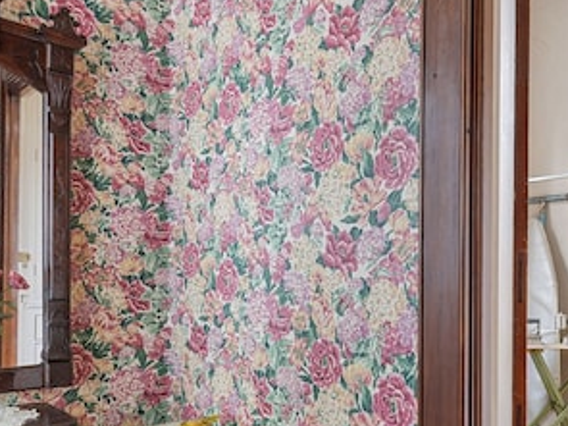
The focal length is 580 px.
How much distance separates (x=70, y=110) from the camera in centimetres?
230

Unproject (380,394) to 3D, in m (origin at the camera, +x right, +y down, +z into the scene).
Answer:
(0.25, 0.47, 1.43)

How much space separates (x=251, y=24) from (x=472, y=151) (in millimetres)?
1059

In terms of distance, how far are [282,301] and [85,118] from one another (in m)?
1.09

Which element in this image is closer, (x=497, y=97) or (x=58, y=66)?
(x=497, y=97)

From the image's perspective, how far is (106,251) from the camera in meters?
2.36

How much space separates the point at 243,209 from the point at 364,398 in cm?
81

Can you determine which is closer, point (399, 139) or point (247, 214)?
point (399, 139)

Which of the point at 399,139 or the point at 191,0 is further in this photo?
the point at 191,0

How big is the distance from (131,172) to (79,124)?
0.79 feet

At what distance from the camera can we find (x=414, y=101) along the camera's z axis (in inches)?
56.1

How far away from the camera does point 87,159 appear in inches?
92.7

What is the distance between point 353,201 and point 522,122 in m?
0.48

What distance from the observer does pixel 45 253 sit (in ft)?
7.20

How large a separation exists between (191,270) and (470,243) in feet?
4.35

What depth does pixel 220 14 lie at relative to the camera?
224cm

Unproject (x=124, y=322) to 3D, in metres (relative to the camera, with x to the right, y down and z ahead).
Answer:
(-0.60, 0.44, 2.36)

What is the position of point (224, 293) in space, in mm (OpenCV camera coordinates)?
(-199, 293, 2103)

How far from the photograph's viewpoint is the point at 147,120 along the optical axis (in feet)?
8.18

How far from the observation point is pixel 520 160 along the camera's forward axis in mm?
1347

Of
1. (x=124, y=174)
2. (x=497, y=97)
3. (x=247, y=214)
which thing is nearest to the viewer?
(x=497, y=97)

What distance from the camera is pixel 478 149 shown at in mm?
1260

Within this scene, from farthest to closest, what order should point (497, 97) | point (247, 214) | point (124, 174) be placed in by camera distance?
point (124, 174) → point (247, 214) → point (497, 97)
